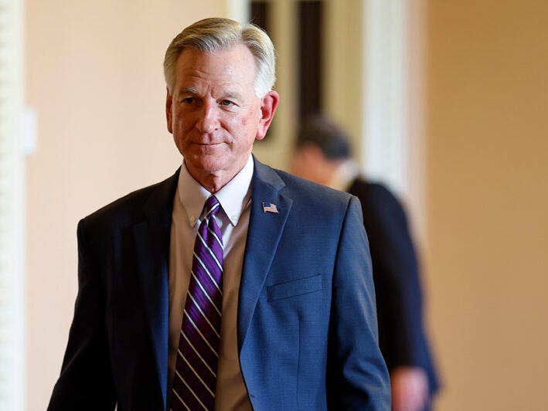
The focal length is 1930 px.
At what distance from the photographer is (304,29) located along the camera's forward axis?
11.3 m

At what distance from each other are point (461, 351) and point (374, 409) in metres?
7.97

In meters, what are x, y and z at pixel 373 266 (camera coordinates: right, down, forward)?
(0.29, 0.18, 5.62)

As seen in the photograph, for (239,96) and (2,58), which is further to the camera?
(2,58)

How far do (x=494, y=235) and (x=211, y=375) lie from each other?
309 inches

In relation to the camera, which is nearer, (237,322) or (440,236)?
(237,322)

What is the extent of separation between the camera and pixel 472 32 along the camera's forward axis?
1035cm

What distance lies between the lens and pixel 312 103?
11.4m

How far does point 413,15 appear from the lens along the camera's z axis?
10598 millimetres

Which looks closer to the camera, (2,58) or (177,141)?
(177,141)

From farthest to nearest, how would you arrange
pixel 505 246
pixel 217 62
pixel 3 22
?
pixel 505 246, pixel 3 22, pixel 217 62

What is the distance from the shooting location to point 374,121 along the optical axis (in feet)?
34.8

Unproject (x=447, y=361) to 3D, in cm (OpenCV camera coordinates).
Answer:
(94, 85, 1047)

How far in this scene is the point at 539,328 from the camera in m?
9.76

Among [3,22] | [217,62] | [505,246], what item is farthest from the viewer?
[505,246]

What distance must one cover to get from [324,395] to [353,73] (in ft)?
28.0

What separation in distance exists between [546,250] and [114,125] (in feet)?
17.7

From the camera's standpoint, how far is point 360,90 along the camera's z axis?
10.7 m

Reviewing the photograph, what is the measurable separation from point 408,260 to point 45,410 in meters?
1.39

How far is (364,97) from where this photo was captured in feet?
34.9

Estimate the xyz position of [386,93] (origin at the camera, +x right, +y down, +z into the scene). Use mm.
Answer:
(614, -612, 10505)

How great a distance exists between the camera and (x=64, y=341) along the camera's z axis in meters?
4.69

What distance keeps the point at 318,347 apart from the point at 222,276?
152 mm
